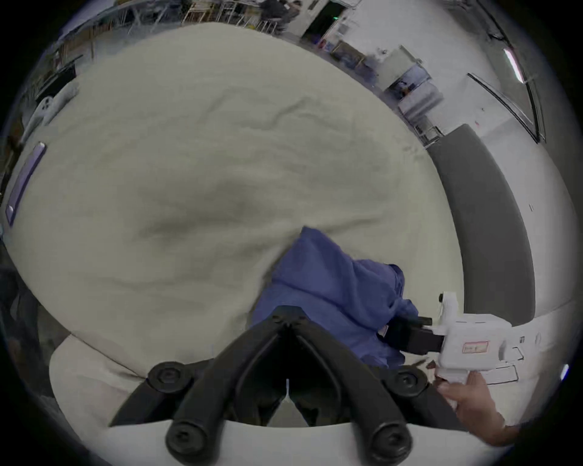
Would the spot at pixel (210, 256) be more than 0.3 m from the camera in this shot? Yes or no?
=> No
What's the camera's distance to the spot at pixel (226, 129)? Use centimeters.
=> 22.0 cm
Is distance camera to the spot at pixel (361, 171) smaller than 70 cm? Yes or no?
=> Yes
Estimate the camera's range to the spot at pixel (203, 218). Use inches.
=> 6.9 in
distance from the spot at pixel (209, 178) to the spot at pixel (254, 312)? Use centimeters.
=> 16.4 cm
